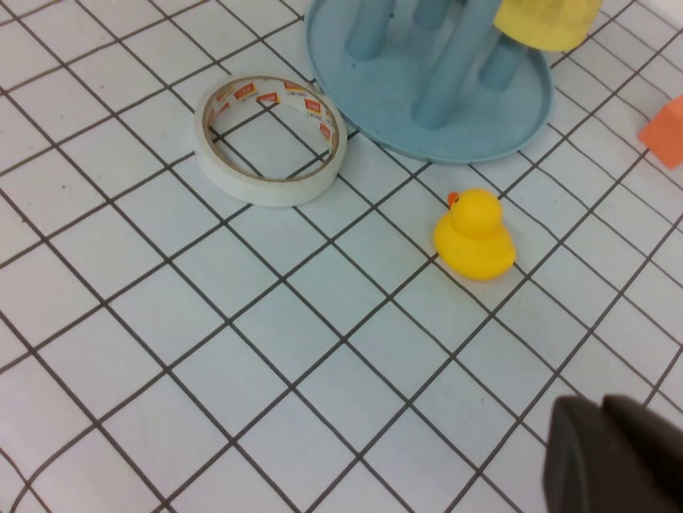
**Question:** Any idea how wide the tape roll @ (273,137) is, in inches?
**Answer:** Approx. 4 in

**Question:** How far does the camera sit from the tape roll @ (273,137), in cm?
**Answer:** Approx. 40 cm

